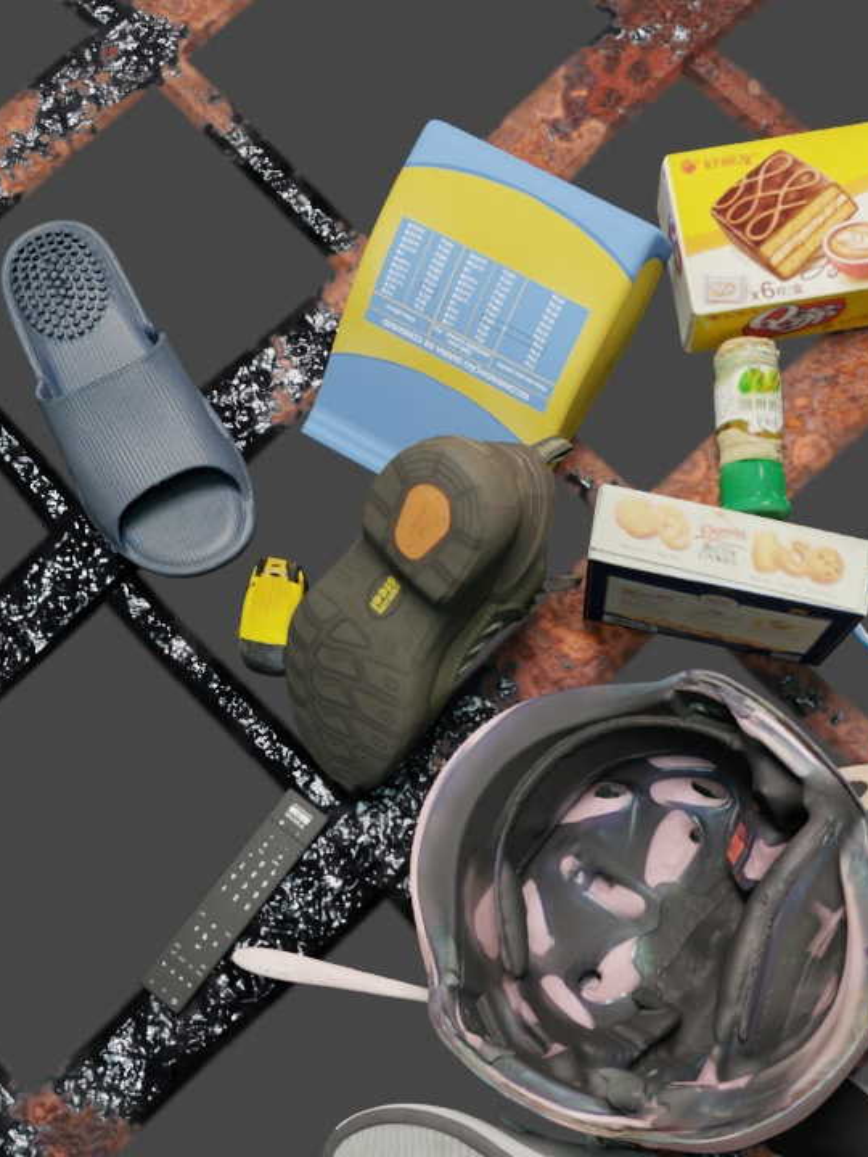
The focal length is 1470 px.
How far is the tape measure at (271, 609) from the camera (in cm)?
86.3
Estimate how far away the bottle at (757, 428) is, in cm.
88.2
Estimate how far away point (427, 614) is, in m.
0.776
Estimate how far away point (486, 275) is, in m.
0.837
